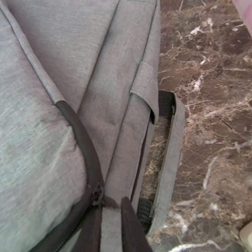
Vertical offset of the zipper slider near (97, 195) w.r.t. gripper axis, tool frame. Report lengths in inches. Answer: Up by 0.6 inches
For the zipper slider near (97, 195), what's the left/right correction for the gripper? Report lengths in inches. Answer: Left by 0.3 inches
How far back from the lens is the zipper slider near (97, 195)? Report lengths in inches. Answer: 3.3 inches
